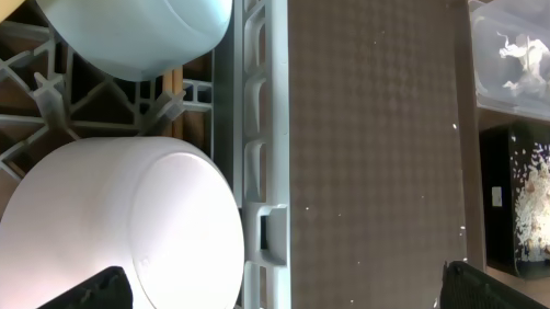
What's the distance to the surface at (403, 300) from the camera position? A rough figure will do. -> About 35 cm.
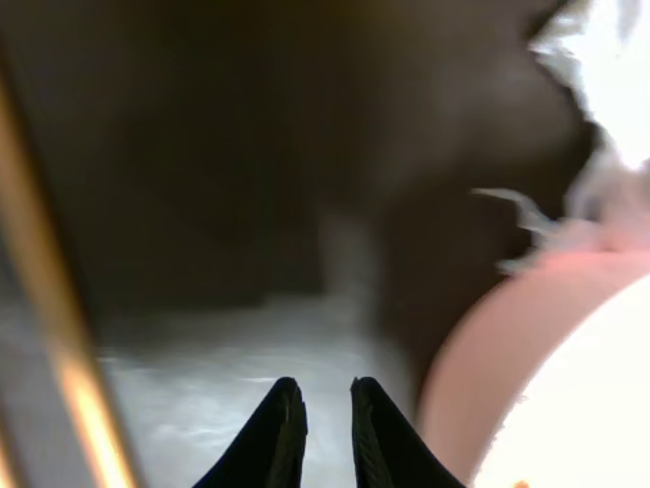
What's the distance to the surface at (148, 277) from the camera position? A rough figure will do. -> About 11 cm.
